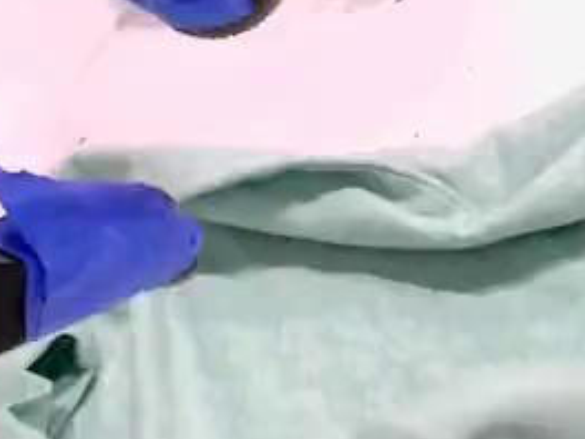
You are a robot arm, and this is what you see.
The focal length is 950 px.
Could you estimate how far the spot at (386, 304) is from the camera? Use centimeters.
21.2
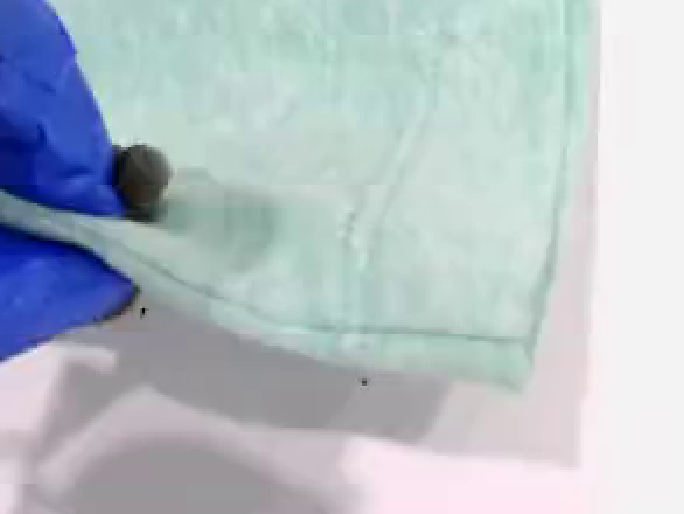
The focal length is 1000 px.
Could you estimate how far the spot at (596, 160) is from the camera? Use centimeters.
13.0
